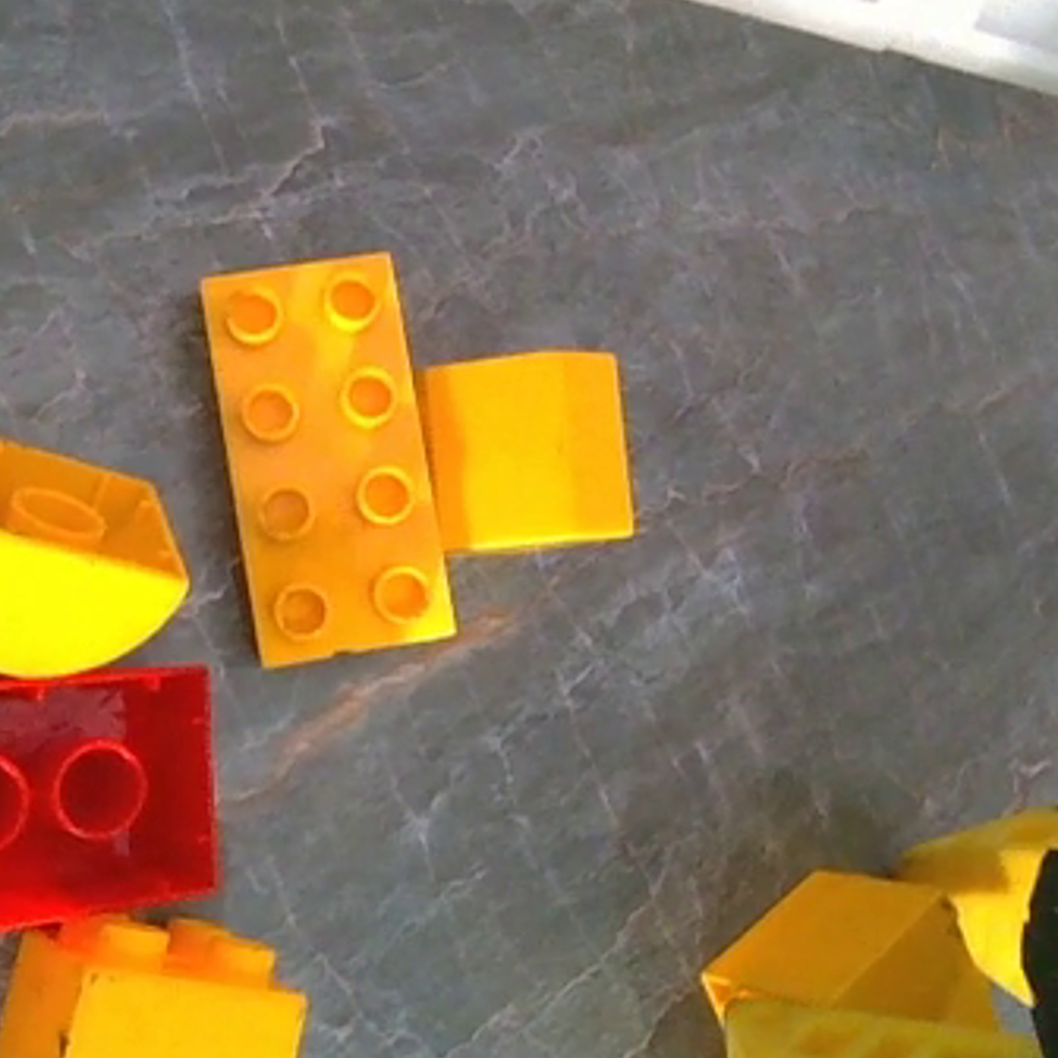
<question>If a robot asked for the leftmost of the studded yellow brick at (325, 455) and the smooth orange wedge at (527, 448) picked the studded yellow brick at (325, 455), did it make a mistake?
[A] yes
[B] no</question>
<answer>B</answer>
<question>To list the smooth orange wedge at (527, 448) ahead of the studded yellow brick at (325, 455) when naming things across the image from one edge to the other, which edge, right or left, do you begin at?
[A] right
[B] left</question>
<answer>A</answer>
